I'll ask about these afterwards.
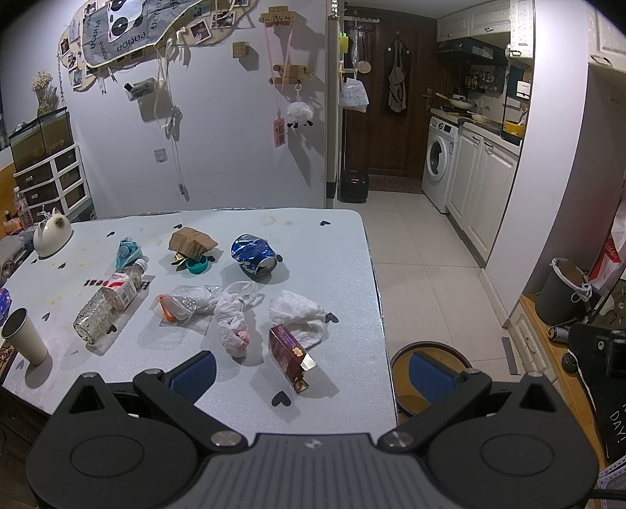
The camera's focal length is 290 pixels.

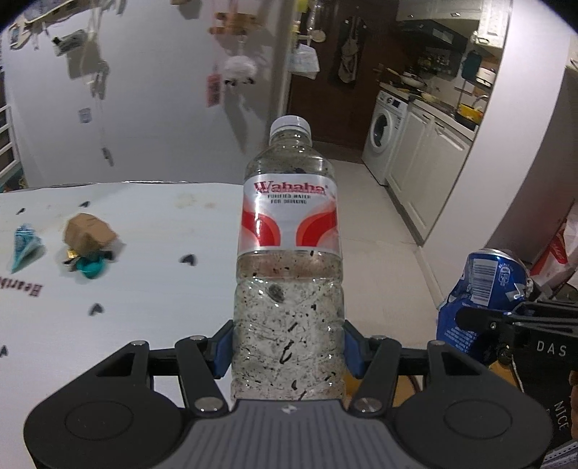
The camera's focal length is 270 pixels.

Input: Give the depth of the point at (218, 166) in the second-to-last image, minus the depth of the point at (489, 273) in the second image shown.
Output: 872mm
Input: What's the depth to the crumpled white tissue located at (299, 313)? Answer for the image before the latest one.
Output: 472mm
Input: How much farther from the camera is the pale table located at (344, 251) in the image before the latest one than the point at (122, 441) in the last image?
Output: 629mm
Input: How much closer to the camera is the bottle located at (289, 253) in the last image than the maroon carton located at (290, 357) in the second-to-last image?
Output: 272mm
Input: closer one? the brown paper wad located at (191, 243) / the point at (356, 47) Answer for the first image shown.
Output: the brown paper wad located at (191, 243)
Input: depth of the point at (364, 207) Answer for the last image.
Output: 2041mm
